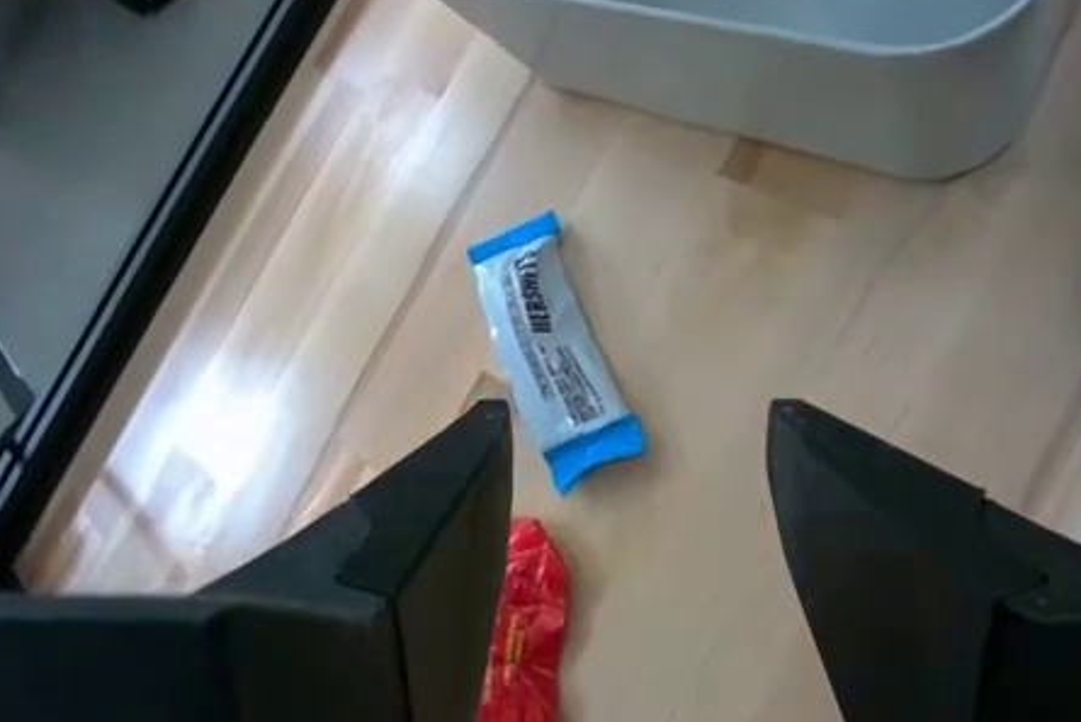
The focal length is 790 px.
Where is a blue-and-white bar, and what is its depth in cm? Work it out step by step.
Position in the image: (557, 356)
Endpoints: (504, 373), (594, 337)
Span in pixels = sqrt((594 - 504)^2 + (373 - 337)^2) = 97 px
Real span ≈ 3.1 cm
Depth = focal length * real span / span in pixels = 790 * 3.1 / 97 = 25.2 cm
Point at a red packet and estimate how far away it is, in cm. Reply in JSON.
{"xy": [523, 616], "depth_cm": 23.4}
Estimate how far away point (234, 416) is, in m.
0.330
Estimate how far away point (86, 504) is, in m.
0.358
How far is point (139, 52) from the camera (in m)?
2.130
